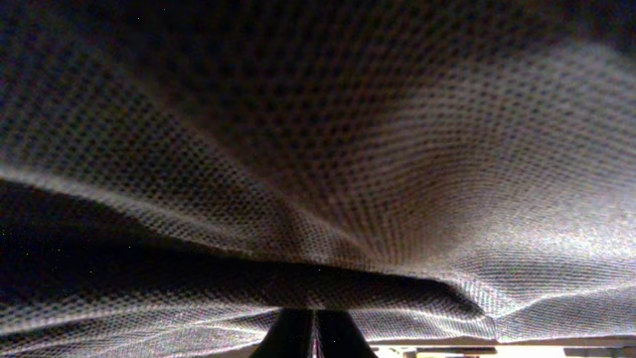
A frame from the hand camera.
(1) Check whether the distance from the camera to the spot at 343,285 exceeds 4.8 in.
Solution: No.
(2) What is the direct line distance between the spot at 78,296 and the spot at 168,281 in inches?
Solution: 0.7
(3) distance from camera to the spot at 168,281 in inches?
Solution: 2.8
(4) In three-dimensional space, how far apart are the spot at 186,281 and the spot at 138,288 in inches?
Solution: 0.4
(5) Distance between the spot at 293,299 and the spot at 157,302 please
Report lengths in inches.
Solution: 1.2
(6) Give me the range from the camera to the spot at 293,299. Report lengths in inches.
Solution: 3.0
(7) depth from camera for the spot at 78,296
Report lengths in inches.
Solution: 2.7
